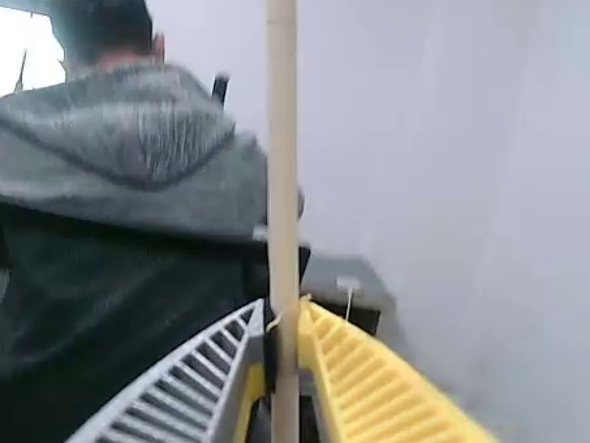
What is the direct line distance between pixel (349, 145) and pixel (512, 267)? Answer in m. Tell me briefly.
Straight line: 0.70 m.
How much distance separates the camera from pixel (407, 166)? Answer in m. Tell me briefly.
Estimated at 1.88 m.
How far is pixel (443, 287) from me, looking through this camera? Answer in m. Tell me briefly.
1.69 m, roughly.
